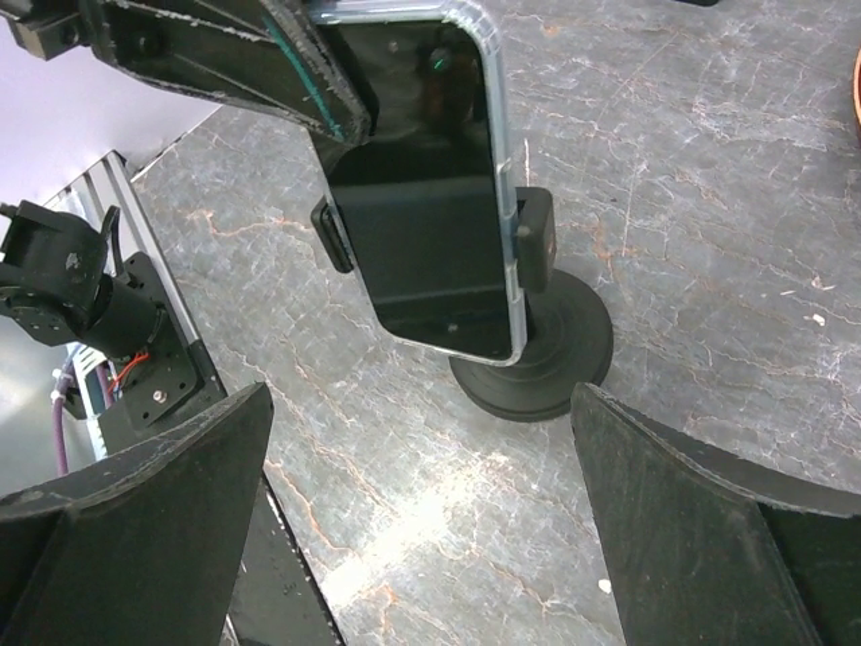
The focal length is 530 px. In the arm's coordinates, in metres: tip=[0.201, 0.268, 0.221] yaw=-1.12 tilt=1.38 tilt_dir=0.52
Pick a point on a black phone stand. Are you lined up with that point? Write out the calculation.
Black phone stand: pixel (569, 346)
Where the gripper would land if it went straight down: (533, 511)
Gap right in the image ≈ 0.036 m
Gap up in the image ≈ 0.098 m
Image right, in the arm's axes = (cos(yaw), sin(yaw)) = (cos(-1.12), sin(-1.12)) = (0.436, -0.900)
Image up, in the arm's axes = (-sin(yaw), cos(yaw)) = (0.900, 0.436)
Move = gap right × image right + gap up × image up = 0.036 × (0.436, -0.900) + 0.098 × (0.900, 0.436) = (0.104, 0.010) m
New position = tip + move = (0.201, 0.268) + (0.104, 0.010) = (0.305, 0.278) m
Length of the move = √(0.104² + 0.010²) = 0.104 m
Lined up (within 0.02 m)? 0.104 ≥ 0.02, so no
